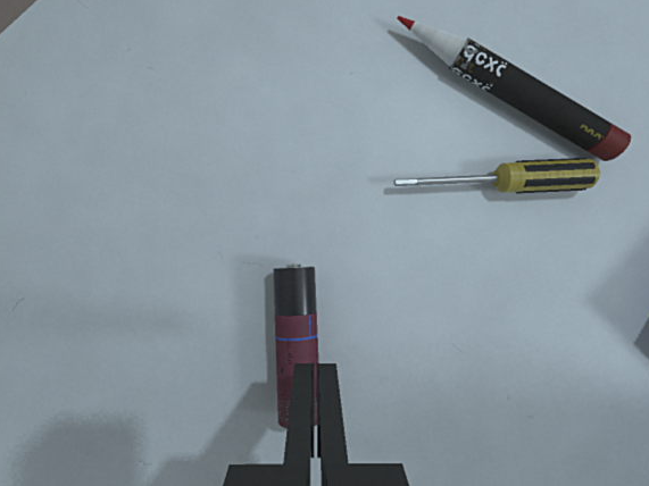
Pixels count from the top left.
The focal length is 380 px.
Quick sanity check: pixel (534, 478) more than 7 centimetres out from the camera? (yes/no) Yes.
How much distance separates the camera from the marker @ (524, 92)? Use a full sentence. Measured from the camera, the marker @ (524, 92) is 17.2 centimetres away.
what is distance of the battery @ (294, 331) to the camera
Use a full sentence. Seen from the camera, the battery @ (294, 331) lies at a depth of 15.5 centimetres.
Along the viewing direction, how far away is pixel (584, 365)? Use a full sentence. Looking through the camera, pixel (584, 365) is about 18.1 centimetres away.
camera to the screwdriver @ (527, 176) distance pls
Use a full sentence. The camera sees the screwdriver @ (527, 176) at a depth of 17.0 centimetres.
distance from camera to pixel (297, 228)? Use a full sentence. The estimated depth of pixel (297, 228) from the camera is 17.6 centimetres.
